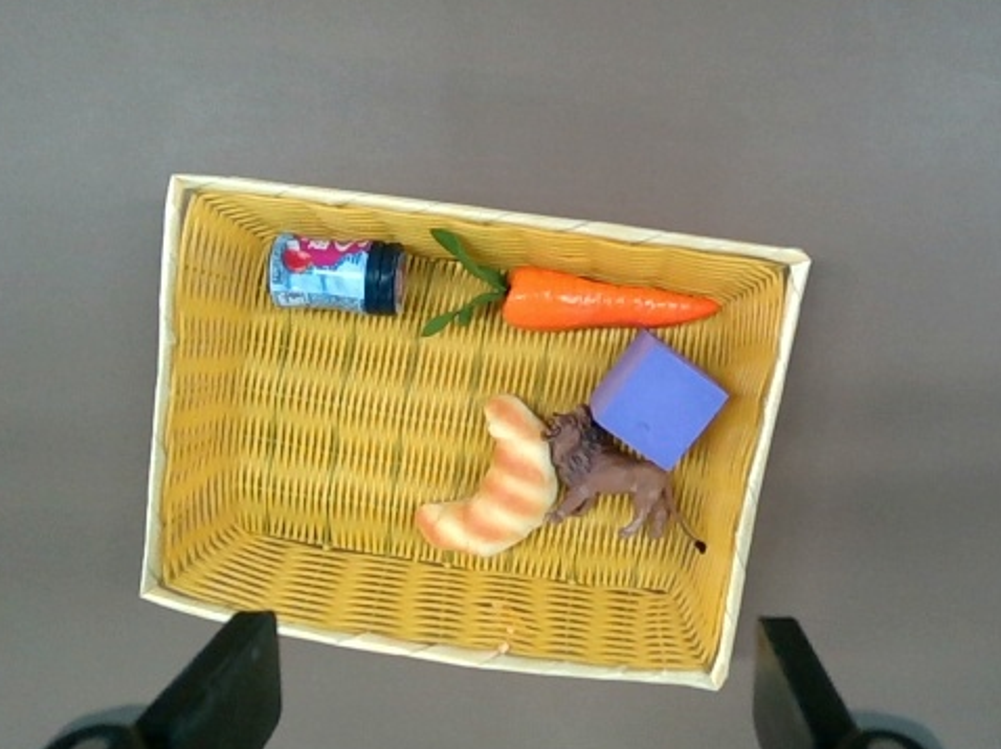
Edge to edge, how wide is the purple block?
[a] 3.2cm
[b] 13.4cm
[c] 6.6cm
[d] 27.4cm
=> [c] 6.6cm
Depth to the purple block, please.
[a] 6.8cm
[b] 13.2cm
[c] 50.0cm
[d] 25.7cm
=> [c] 50.0cm
